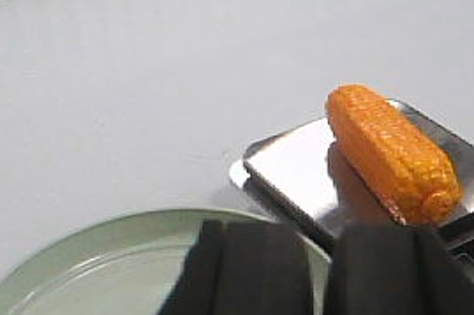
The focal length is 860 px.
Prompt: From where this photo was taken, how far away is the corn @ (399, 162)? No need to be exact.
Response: about 49 centimeters

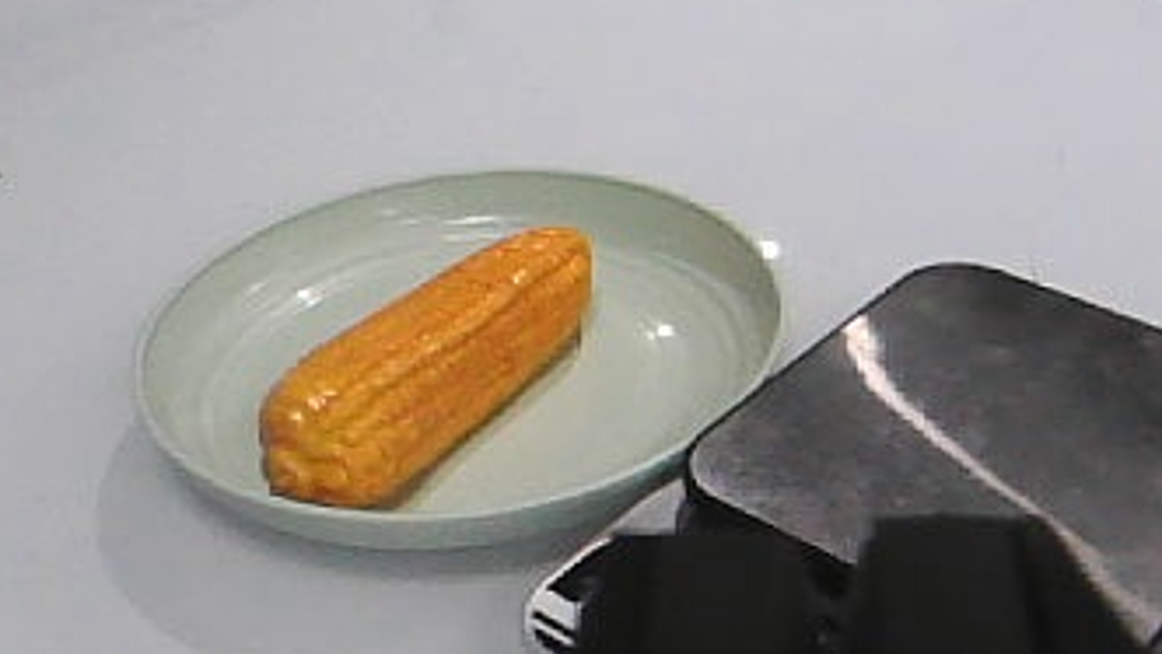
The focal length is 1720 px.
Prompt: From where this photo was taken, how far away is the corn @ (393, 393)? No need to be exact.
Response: about 48 centimeters

